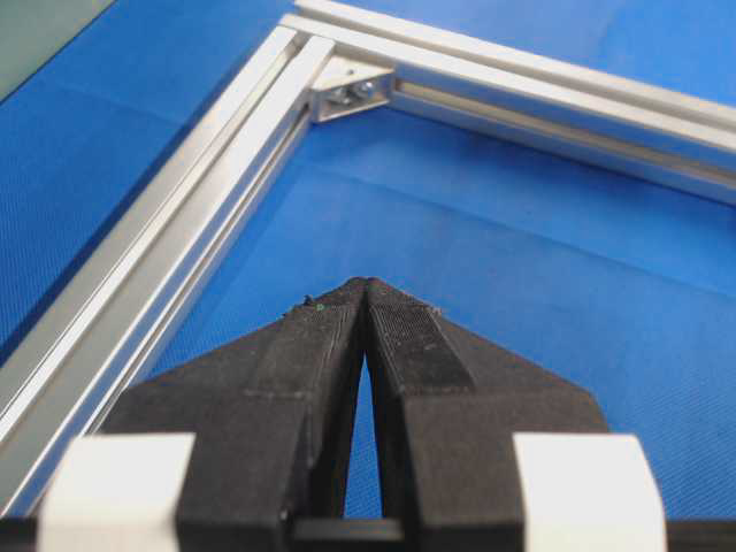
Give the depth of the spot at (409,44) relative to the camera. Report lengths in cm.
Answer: approx. 32.7 cm
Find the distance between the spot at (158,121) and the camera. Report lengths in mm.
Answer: approx. 325 mm
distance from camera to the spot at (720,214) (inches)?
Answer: approx. 11.9 in
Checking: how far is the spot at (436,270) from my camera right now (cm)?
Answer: approx. 27.8 cm
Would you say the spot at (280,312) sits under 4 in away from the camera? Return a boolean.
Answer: false
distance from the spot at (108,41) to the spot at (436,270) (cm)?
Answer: approx. 20.7 cm
